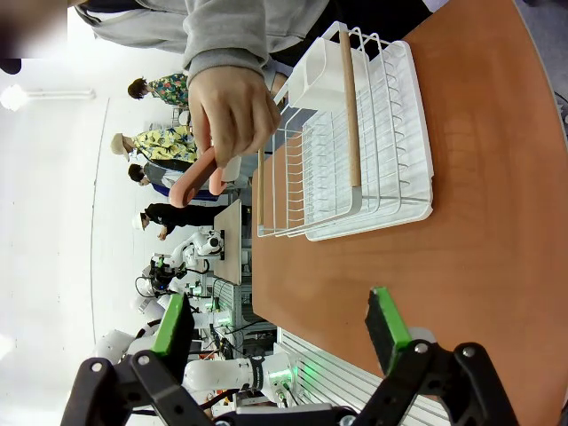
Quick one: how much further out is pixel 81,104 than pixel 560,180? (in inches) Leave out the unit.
181.2
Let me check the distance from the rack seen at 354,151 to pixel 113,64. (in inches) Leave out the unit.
215.6
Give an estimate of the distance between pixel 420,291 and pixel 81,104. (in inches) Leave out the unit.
249.5
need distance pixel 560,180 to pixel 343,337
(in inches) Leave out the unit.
20.7
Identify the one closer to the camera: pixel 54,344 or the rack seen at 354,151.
rack seen at 354,151
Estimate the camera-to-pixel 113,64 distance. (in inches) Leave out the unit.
170.4
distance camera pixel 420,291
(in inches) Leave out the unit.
18.0
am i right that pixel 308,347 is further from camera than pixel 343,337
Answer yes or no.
Yes.
